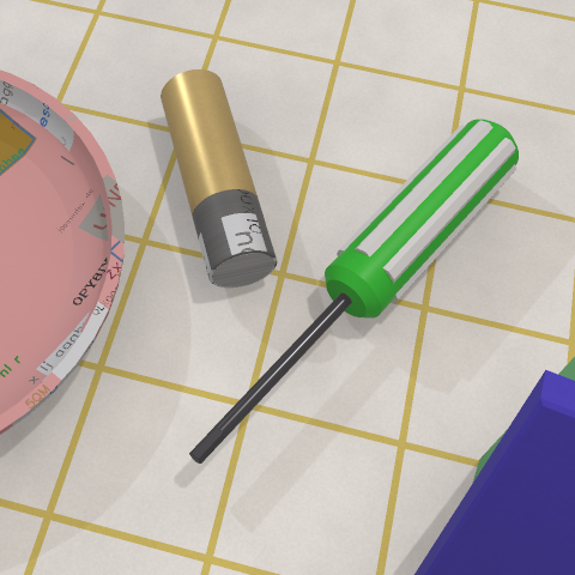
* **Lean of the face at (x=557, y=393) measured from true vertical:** 73 deg
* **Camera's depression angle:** 61 deg
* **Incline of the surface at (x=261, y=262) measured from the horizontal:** 90 deg
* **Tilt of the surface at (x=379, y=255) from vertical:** 84 deg
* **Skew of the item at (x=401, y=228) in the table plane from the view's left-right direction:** 50 deg
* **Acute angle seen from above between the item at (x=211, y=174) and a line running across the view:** 74 deg
